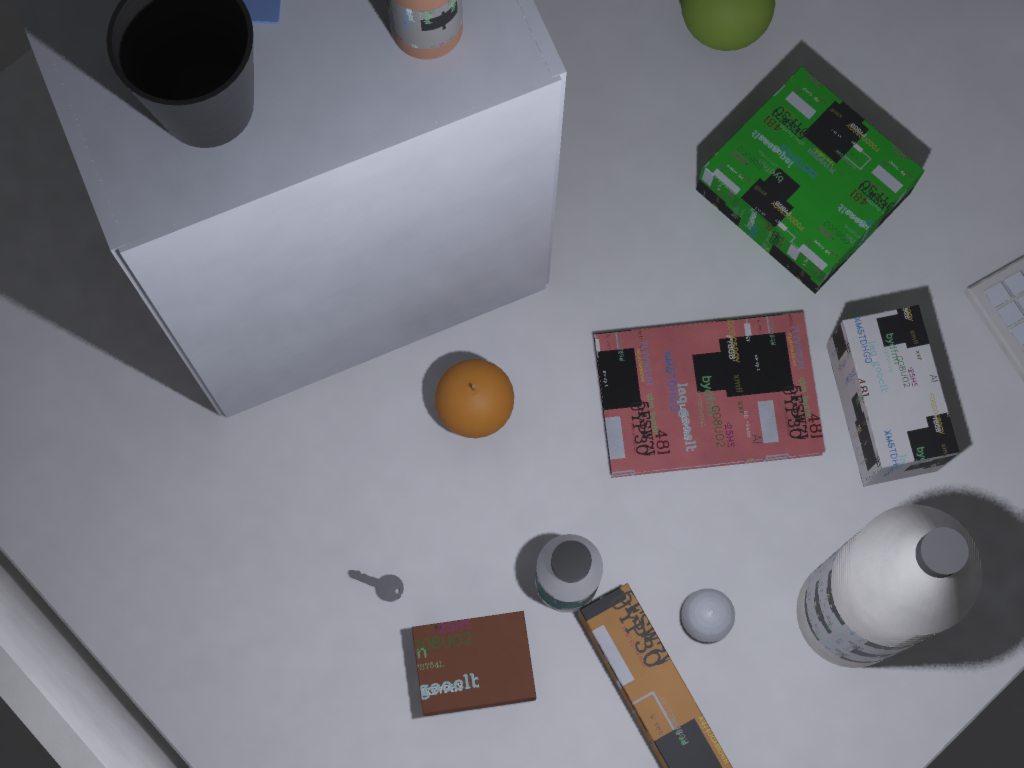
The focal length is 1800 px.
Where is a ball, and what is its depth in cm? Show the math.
Position in the image: (708, 615)
Edges: (689, 596), (726, 633)
Size in the image = √((726 − 689)² + (633 − 596)²) = 52 px
True size ≈ 4.1 cm
Distance from the camera = focal length × true size ÷ size in the image = 1800 × 4.1 ÷ 52 = 141.9 cm
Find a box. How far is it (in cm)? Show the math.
Position in the image: (473, 663)
Edges: (417, 671), (529, 655)
Size in the image = √((529 − 417)² + (671 − 655)²) = 113 px
True size ≈ 8.7 cm
Distance from the camera = focal length × true size ÷ size in the image = 1800 × 8.7 ÷ 113 = 138.6 cm
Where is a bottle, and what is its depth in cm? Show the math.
Position in the image: (568, 573)
Edges: (536, 565), (599, 581)
Size in the image = √((599 − 536)² + (581 − 565)²) = 65 px
True size ≈ 4.9 cm
Distance from the camera = focal length × true size ÷ size in the image = 1800 × 4.9 ÷ 65 = 135.7 cm
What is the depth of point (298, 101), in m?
1.082
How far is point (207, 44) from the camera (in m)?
1.065
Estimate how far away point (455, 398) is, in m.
1.415
